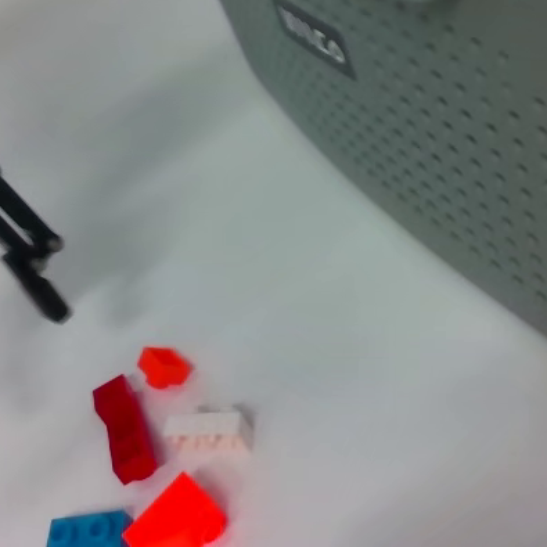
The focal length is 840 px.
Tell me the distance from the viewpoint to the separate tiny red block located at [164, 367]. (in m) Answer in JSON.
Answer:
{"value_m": 0.345}
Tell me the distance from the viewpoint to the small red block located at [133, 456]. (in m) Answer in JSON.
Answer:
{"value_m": 0.324}
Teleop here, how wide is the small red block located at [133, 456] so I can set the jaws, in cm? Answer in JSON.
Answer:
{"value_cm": 1.5}
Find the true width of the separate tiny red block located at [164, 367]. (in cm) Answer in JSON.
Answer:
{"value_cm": 2.2}
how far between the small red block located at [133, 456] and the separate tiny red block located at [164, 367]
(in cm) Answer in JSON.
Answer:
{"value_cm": 3.8}
